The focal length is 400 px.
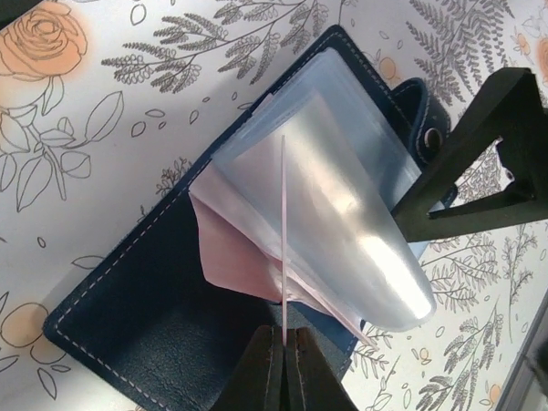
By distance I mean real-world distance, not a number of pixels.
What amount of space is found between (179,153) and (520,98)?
12.9cm

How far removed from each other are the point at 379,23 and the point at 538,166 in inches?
4.25

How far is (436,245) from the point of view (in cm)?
21.2

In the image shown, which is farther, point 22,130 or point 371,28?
point 371,28

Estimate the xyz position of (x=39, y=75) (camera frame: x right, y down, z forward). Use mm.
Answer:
(-73, -41, 123)

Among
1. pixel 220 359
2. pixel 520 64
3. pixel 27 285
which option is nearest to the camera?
pixel 27 285

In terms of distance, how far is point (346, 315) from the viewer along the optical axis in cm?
15.8

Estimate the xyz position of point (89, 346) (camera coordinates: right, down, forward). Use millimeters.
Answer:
(-56, 43, 120)

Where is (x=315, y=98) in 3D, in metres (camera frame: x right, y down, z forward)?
(0.014, -0.037, 0.138)

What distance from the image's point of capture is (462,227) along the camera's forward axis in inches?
6.42

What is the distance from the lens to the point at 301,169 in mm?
132

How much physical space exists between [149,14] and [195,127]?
4.4cm

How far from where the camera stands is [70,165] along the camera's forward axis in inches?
4.91

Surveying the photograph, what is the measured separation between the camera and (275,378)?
0.069 meters

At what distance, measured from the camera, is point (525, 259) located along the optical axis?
0.257 m

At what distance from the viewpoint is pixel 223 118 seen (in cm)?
15.4

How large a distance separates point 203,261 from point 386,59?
0.474 ft

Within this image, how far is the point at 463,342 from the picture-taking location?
215mm

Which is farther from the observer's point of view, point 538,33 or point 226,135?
point 538,33

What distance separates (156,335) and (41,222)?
50 millimetres

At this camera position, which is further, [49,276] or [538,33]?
[538,33]

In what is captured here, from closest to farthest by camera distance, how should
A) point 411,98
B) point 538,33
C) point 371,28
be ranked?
point 411,98 < point 371,28 < point 538,33

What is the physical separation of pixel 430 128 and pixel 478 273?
4.09 inches
